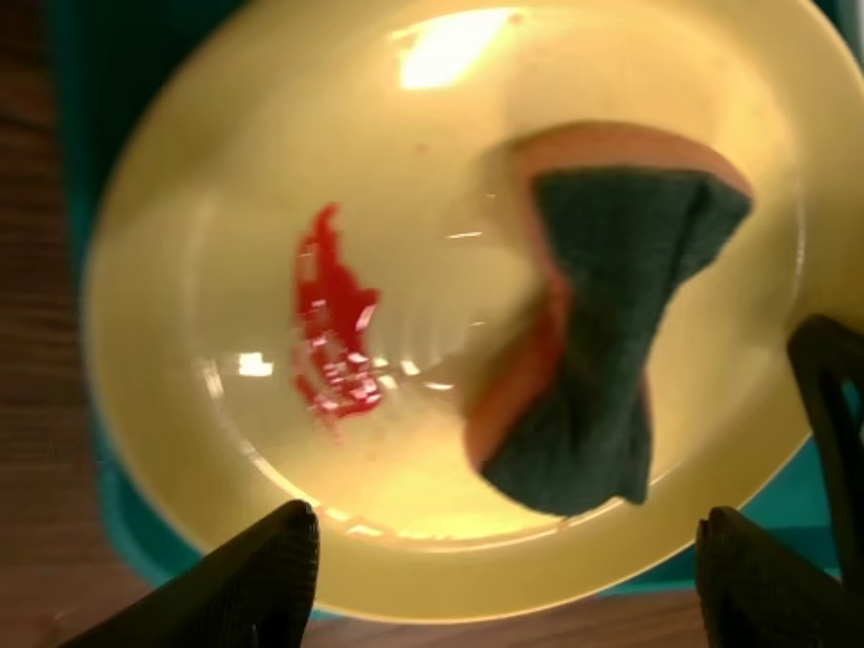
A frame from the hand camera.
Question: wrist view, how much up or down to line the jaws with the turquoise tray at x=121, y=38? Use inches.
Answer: 2.9 inches up.

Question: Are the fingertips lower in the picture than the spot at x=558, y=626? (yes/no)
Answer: No.

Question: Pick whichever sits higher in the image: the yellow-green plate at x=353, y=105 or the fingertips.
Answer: The yellow-green plate at x=353, y=105.

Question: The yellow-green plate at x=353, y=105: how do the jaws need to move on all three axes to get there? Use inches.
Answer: 1.2 inches to the left, 2.4 inches up, 2.0 inches forward.

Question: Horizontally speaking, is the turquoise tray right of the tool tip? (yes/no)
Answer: No.

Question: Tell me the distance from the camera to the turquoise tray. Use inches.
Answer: 4.1 inches.

